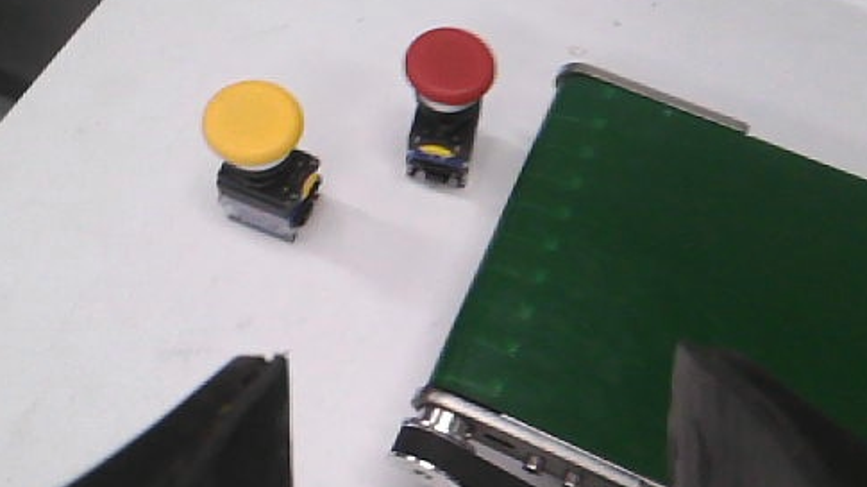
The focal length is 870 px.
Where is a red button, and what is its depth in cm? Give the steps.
Location: (449, 61)
Endpoints: (406, 66), (494, 66)
Size in pixels = 494 − 406 = 88 px
True size ≈ 3.6 cm
Depth = focal length × true size ÷ size in pixels = 870 × 3.6 ÷ 88 = 35.6 cm
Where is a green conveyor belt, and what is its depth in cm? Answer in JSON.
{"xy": [655, 226], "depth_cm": 34.1}
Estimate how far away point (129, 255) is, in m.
0.39
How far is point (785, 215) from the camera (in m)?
0.35
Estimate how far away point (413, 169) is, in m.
0.42
